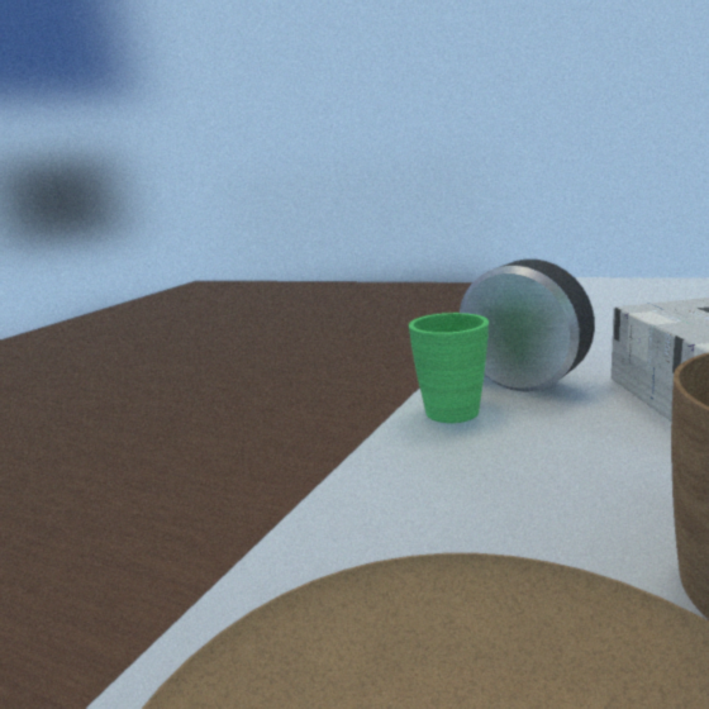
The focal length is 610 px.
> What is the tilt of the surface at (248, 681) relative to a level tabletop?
23 degrees
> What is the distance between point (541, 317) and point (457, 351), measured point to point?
7 centimetres
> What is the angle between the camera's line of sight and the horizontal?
17 degrees
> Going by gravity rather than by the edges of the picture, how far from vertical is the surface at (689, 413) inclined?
1 degree
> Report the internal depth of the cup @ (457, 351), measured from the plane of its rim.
5 centimetres
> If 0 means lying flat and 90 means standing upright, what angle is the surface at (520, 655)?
17 degrees
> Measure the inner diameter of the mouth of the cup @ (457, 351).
4 centimetres
